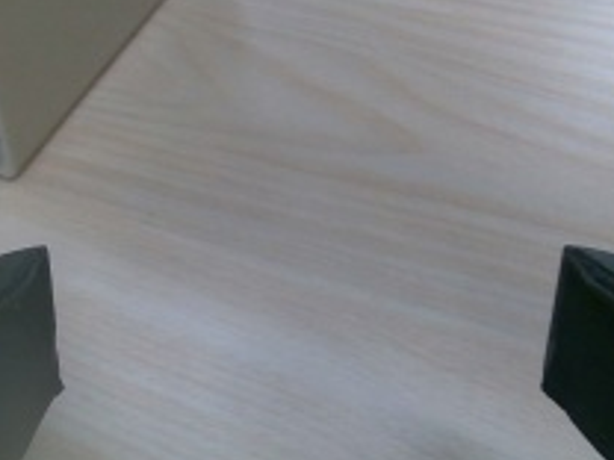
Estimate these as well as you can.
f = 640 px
Prompt: Estimate how far from the lens the spot at 4,210 is. Use centimetres.
Response: Estimated at 16.3 cm.

Prompt: Looking at this photo, what's the depth of the spot at 417,28 (centimetres)?
Response: It's 20.4 cm away.

Prompt: Find a pale wood-grain tabletop. Give the pixel, then the depth in centimetres. If something is missing from the image, reply 'N/A'.
Response: 506,78, 19.2 cm

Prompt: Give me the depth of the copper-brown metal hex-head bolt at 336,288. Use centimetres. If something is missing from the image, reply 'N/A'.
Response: N/A

